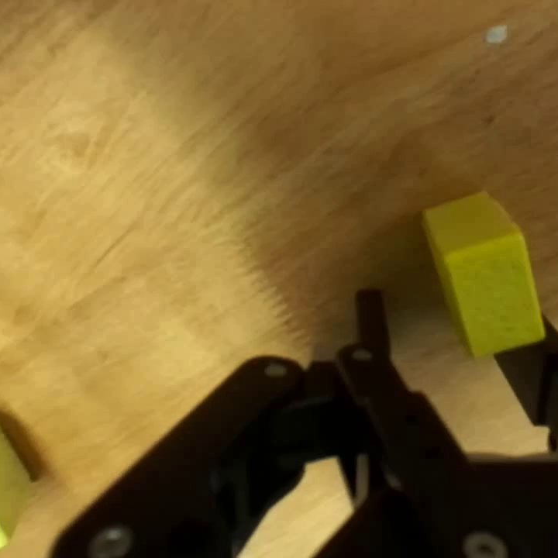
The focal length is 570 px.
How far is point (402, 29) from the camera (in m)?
0.14
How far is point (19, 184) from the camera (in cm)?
15.4
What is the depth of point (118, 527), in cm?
7.9
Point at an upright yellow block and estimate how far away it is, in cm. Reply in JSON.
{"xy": [496, 290], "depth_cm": 12.7}
